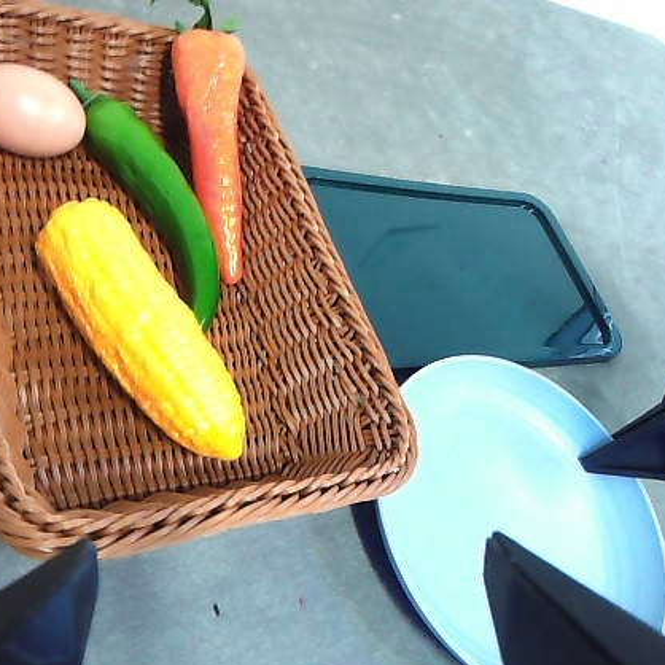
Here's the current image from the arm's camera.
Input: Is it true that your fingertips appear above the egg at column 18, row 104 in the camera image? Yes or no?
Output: no
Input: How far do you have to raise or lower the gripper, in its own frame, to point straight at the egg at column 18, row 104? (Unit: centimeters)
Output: up by 7.4 centimeters
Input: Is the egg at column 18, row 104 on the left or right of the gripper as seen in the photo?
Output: left
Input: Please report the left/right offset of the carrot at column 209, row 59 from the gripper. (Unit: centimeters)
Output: left by 4.7 centimeters
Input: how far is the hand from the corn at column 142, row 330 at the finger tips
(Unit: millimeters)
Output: 209 millimeters
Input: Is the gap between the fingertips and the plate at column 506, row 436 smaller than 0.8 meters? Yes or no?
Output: yes
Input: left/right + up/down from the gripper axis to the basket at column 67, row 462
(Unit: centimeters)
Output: left by 9.9 centimeters, then down by 7.2 centimeters
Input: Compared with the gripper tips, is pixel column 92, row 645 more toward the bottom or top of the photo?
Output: bottom
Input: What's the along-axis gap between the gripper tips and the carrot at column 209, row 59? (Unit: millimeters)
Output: 333 millimeters
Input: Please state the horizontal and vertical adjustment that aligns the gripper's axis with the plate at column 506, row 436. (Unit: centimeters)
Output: right by 13.7 centimeters, then down by 12.5 centimeters
